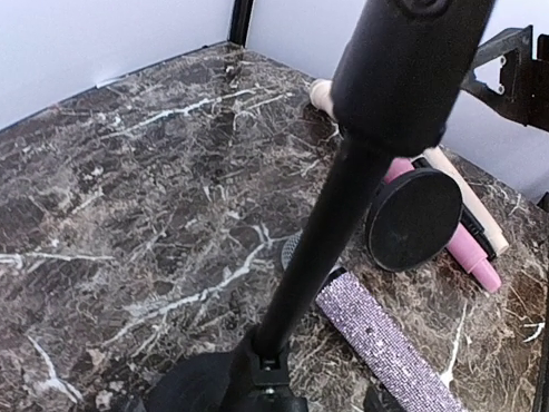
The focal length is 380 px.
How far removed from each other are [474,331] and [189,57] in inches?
24.73

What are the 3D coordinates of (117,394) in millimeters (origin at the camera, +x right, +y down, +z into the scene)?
(-113, 139, 240)

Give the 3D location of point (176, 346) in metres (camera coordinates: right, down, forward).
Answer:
(-0.076, 0.111, 0.280)

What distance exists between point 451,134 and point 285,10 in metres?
0.417

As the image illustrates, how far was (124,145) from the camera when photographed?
17.33 inches

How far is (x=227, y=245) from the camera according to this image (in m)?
0.365

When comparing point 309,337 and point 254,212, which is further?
point 254,212

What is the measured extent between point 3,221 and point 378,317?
0.367m

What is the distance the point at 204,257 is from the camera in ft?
1.144

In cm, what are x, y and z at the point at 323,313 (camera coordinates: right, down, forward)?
(4.5, 9.6, 33.2)

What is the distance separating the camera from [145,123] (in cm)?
48.2

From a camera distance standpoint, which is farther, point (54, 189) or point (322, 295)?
point (54, 189)

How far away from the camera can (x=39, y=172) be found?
0.379m

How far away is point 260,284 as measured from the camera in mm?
340

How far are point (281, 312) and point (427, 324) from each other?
28.1cm

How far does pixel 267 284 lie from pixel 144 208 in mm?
148

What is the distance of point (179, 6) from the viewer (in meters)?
0.625

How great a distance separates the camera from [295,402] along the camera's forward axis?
0.129 meters

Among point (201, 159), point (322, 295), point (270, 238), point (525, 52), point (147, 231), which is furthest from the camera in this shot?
point (201, 159)

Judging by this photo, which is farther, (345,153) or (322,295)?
(322,295)

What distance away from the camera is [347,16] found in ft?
2.188

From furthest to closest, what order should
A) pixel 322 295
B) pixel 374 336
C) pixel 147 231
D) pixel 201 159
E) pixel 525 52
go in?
pixel 201 159
pixel 147 231
pixel 322 295
pixel 374 336
pixel 525 52

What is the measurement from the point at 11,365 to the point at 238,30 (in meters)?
0.773
